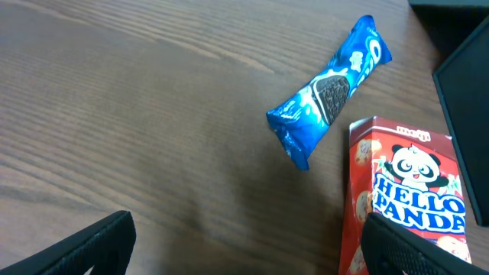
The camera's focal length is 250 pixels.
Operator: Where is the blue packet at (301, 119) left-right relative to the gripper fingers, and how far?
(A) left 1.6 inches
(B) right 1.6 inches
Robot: (B) right 1.6 inches
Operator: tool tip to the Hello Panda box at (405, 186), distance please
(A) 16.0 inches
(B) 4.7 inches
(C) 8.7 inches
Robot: (B) 4.7 inches
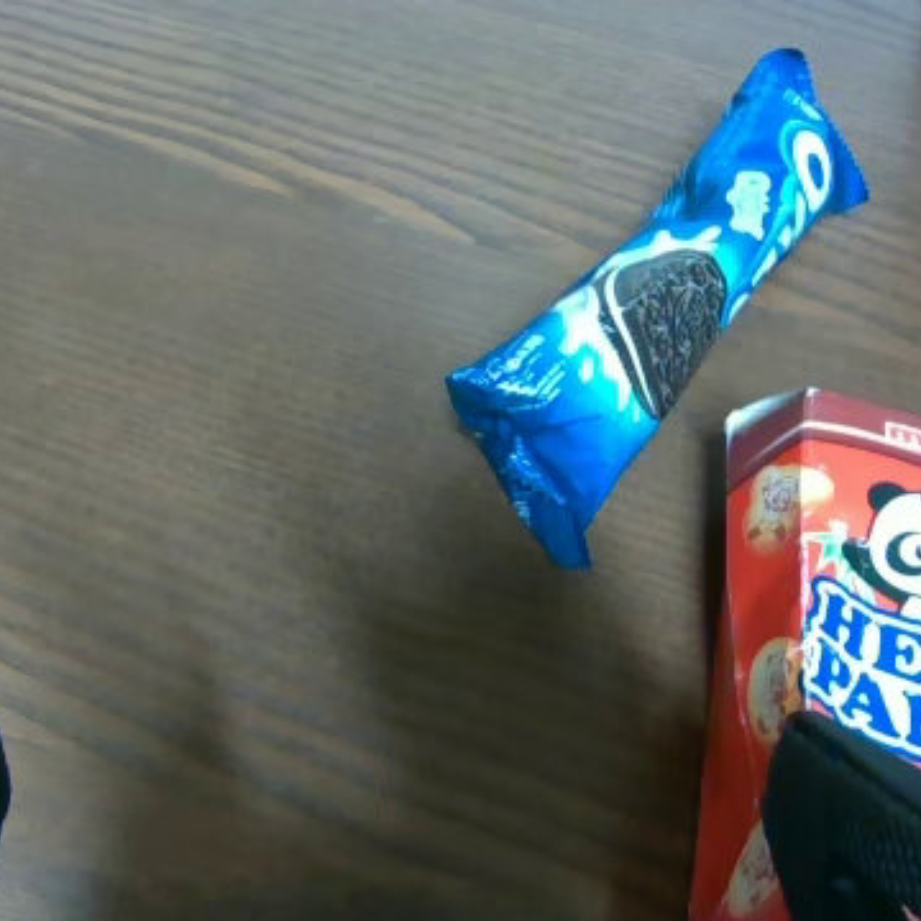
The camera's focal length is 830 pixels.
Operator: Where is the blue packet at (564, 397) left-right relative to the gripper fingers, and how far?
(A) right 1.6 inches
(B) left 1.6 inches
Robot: (A) right 1.6 inches
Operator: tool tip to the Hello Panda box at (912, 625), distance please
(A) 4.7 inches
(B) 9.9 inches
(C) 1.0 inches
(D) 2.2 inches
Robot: (A) 4.7 inches
